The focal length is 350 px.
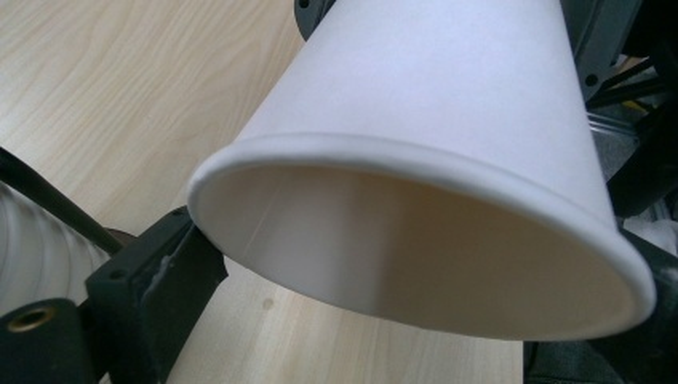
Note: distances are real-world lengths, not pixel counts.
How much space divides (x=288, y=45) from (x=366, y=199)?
250 millimetres

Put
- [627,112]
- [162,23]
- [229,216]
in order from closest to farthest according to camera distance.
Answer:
[229,216] < [162,23] < [627,112]

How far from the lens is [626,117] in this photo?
1.449 metres

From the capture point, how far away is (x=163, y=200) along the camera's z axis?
0.732 ft

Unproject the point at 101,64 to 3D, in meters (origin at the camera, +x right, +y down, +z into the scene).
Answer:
(-0.188, -0.101, 0.272)

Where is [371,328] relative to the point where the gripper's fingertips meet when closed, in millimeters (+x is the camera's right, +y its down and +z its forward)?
(9, 72, 87)

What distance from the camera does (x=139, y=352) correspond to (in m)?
0.061

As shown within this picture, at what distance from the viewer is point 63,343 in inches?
1.96

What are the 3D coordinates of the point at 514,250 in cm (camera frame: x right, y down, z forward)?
(4.1, 1.4, 8.1)

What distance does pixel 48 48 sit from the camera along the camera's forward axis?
0.897 ft

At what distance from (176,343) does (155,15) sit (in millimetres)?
330

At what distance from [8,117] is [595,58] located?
13.02 inches

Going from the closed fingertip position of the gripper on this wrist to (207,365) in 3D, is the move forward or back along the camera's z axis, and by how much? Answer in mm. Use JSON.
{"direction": "forward", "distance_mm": 68}

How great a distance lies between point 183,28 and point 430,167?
0.333m

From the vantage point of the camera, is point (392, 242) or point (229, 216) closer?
point (229, 216)

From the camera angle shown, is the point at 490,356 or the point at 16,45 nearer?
the point at 490,356

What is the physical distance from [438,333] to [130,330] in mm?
183

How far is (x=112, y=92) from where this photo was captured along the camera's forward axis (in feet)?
0.857

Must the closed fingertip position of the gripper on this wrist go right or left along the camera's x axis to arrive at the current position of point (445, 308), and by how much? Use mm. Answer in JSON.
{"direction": "right", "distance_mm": 19}

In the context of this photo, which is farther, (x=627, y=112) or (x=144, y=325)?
(x=627, y=112)

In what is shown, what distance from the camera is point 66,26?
28.8 cm

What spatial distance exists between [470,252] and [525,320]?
2.0 centimetres

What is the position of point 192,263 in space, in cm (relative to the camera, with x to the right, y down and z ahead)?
(-3.1, 1.5, 7.3)

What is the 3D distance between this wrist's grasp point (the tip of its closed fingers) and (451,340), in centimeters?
13.2

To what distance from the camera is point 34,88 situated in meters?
0.253

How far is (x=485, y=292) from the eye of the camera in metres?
0.087

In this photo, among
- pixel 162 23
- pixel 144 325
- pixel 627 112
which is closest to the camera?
pixel 144 325
